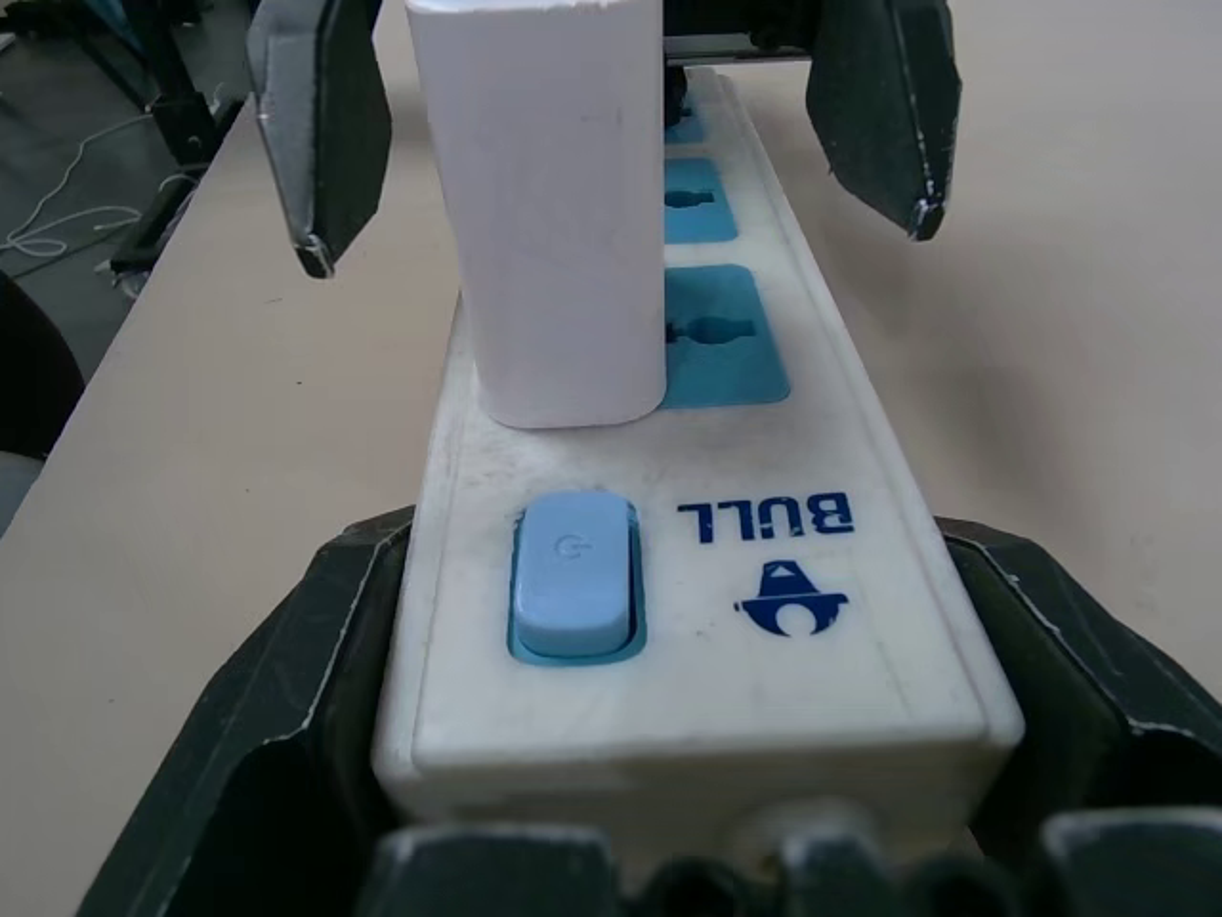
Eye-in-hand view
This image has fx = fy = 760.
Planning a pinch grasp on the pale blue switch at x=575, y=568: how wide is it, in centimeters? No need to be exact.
1cm
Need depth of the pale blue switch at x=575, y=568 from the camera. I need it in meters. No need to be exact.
0.07m
